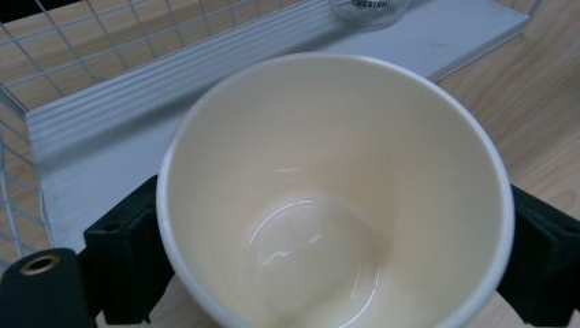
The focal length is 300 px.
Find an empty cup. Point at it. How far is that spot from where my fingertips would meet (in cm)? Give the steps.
Where the fingertips would meet: at (315, 183), depth ≈ 11.4 cm
Empty cup: at (334, 185), depth ≈ 12.5 cm
Forward = object depth - fingertip depth = 12.5 - 11.4 = 1.1 cm
Right of the fingertips ≈ 0.9 cm
Down from the fingertips ≈ 0.1 cm
Total distance = sqrt(forward^2 + right^2 + down^2) = sqrt(1.1^2 + 0.9^2 + 0.1^2) = 1.4 cm
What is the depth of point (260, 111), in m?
0.094
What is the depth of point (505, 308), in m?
0.143
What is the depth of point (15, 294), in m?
0.052
